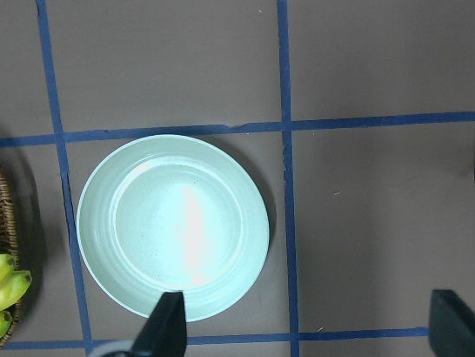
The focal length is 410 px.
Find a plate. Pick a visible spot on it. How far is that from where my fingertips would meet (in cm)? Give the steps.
Where the fingertips would meet: pixel (306, 299), depth ≈ 15.9 cm
Plate: pixel (172, 218), depth ≈ 43.5 cm
Ahead = object depth - fingertip depth = 43.5 - 15.9 = 27.6 cm
Right of the fingertips ≈ -12.3 cm
Down from the fingertips ≈ -1.9 cm
Total distance = √(ahead² + right² + down²) = √(27.6² + (-12.3)² + (-1.9)²) = 30.3 cm
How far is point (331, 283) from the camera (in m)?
0.452
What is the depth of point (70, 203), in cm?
44.0
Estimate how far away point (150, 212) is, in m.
0.434
